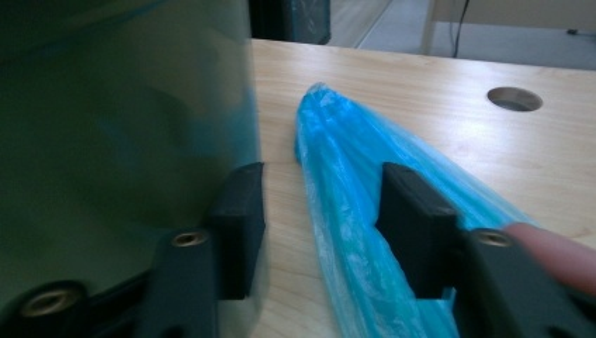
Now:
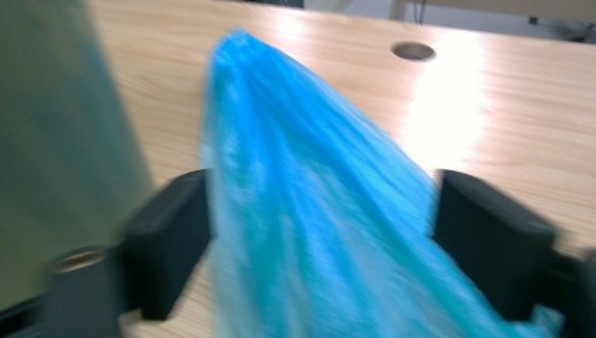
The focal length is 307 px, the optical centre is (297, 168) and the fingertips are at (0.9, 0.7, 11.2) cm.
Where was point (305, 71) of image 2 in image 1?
[407, 134]
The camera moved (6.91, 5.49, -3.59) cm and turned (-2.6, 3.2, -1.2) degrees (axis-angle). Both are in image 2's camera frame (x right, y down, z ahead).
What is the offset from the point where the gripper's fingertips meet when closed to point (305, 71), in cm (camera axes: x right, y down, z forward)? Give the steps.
Same point in image 1: (407, 134)
Lens distortion: small
Corrected for the turn = (407, 134) rotated by (2.6, -3.2, 1.2) degrees = (389, 123)
Disparity in x = 389 - 305 = 84 px
Pixels from centre = 389 - 297 = 92 px
Depth = (focal length * move right - pixels from centre * move ahead) / disparity = (307 * 6.91 - 92 * (-3.59)) / 84 = (2121.37 - (-330.28)) / 84 = 2451.65 / 84 = 29.2 cm
Right of the camera = (x - centre x) * depth / focal length = (305 - 297) * 29.2 / 307 = 0.8 cm
Down from the camera = (y - centre y) * depth / focal length = (71 - 168) * 29.2 / 307 = -9.2 cm
Offset = (right, down, depth) - fingertips = (0.8, -9.2, 29.2) - (0.9, 0.7, 11.2) = (-0.1, -9.9, 18.0) cm
Would closing now pinch that exact spot? no
